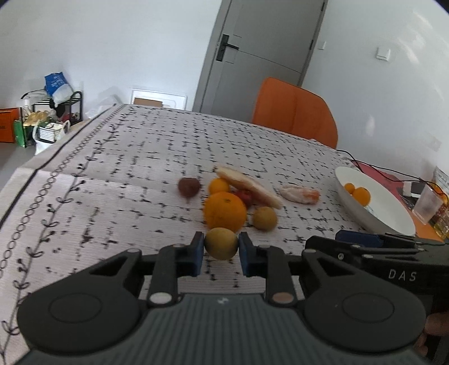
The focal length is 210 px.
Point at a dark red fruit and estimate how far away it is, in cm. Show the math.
Location: (189, 186)
Edges: (177, 188), (200, 188)
Size in the image = 200 - 177 = 23 px
Real size ~ 2.5 cm
Depth = focal length * real size / size in the image = 210 * 2.5 / 23 = 22.8 cm
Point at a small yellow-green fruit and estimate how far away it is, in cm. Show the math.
Location: (221, 243)
Edges: (221, 227), (221, 260)
Size in the image = 260 - 227 = 33 px
Real size ~ 2.2 cm
Depth = focal length * real size / size in the image = 210 * 2.2 / 33 = 14.0 cm
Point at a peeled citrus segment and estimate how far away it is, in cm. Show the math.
Location: (300, 194)
Edges: (297, 203), (300, 186)
Size in the image = sqrt((300 - 297)**2 + (203 - 186)**2) = 17 px
Real size ~ 2.4 cm
Depth = focal length * real size / size in the image = 210 * 2.4 / 17 = 29.6 cm
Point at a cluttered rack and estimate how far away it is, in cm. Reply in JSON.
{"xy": [50, 118], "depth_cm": 115.8}
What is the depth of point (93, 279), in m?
0.06
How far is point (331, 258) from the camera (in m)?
0.09
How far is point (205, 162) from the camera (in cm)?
30.0
